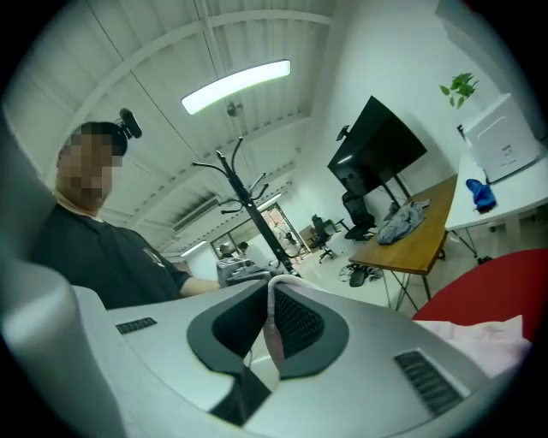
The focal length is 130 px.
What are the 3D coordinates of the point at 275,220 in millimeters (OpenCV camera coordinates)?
(197, 137, 4854)

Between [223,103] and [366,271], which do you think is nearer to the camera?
[223,103]

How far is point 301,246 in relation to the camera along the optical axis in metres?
4.689

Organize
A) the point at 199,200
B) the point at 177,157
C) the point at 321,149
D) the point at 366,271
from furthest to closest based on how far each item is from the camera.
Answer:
the point at 199,200
the point at 321,149
the point at 177,157
the point at 366,271

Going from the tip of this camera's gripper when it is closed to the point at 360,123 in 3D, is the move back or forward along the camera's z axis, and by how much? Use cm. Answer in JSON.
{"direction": "forward", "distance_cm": 90.9}

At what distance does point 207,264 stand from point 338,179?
480.8cm

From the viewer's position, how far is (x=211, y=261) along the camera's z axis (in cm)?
434.0

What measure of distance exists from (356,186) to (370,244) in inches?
43.12

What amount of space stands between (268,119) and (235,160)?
995mm

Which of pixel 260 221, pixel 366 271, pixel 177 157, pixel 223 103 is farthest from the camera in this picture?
pixel 177 157

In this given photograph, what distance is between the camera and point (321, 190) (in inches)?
130.24

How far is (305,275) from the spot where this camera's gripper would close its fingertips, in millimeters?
3390

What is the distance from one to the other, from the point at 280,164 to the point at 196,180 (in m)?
2.252

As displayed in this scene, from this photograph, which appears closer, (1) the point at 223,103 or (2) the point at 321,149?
(1) the point at 223,103

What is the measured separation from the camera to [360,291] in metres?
1.287

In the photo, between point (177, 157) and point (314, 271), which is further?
point (314, 271)

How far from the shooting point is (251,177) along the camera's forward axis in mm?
3299

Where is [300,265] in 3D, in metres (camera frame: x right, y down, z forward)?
(1.016, 1.661, 4.134)

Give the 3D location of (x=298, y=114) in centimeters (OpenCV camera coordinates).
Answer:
(53.8, -194.9, 203.2)

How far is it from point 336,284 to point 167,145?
3.276 m

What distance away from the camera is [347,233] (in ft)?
7.282

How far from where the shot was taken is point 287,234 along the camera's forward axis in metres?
4.746

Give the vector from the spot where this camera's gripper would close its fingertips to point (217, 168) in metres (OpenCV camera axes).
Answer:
(-0.276, -0.313, 0.529)

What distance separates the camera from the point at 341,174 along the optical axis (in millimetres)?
1715

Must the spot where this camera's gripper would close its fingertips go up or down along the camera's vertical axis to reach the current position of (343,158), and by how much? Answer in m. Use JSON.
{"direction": "up", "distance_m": 0.836}

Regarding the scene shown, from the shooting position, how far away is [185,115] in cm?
114.9

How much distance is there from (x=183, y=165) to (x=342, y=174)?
2.489 meters
